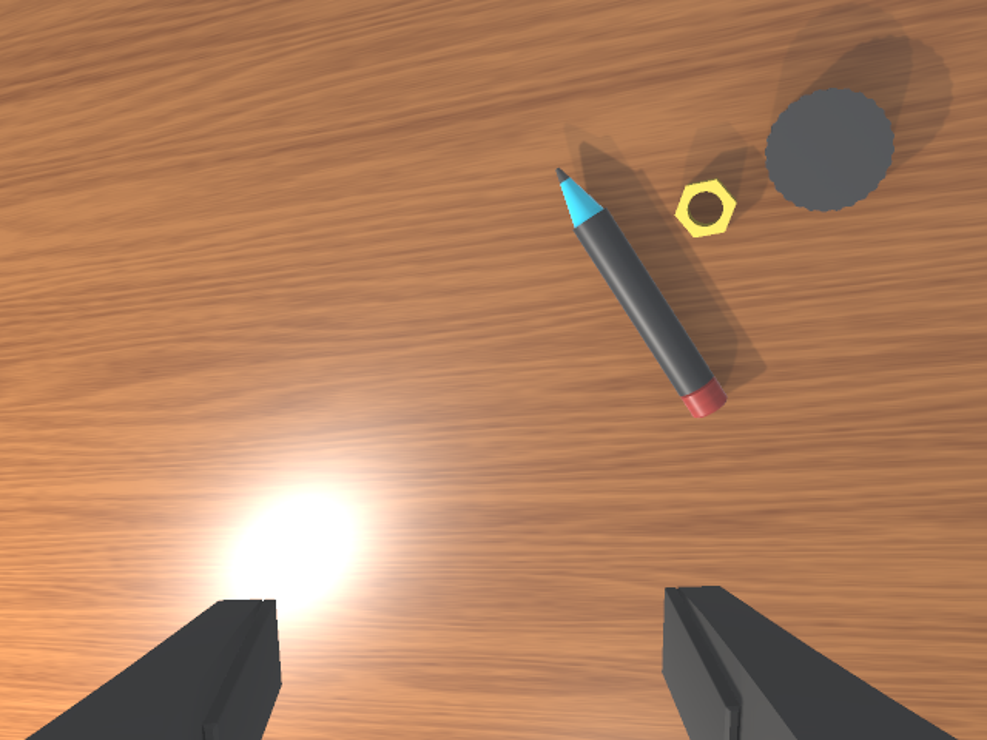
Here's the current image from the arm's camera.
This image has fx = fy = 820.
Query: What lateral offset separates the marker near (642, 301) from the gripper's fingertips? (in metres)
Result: 0.067 m right
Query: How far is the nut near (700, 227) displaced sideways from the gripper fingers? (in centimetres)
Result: 8.7 cm right
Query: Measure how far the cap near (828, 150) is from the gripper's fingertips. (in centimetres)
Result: Approx. 22.1 cm
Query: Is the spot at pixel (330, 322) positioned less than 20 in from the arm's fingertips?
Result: Yes
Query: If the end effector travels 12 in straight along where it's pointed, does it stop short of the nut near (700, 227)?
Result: No
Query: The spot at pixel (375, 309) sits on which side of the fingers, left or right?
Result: Left
